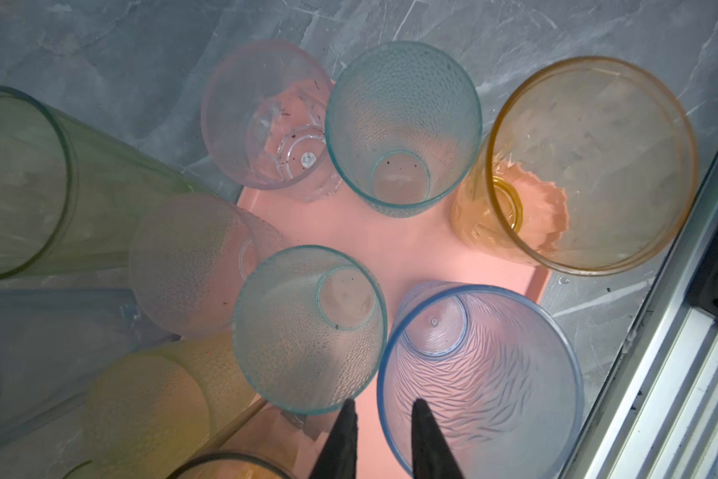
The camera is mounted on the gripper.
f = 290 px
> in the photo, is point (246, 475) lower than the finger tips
Yes.
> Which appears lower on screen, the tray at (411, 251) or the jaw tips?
The jaw tips.
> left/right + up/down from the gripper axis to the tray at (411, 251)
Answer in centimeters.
2.2 centimetres to the right / 2.7 centimetres down.
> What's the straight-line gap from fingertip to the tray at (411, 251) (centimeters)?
17.3 centimetres.
